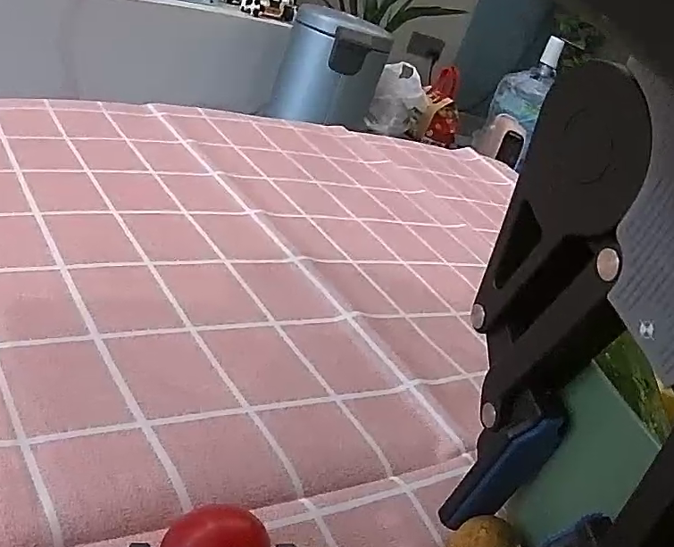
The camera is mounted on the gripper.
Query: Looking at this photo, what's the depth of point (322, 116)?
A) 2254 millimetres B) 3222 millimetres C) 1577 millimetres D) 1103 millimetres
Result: C
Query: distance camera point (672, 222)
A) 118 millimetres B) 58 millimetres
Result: A
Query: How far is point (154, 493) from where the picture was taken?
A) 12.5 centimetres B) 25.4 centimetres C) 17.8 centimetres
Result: C
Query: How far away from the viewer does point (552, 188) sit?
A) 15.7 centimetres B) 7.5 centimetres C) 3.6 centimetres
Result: A
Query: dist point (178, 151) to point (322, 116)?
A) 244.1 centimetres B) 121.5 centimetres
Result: B
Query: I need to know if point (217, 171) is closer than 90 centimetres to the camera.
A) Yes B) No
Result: A
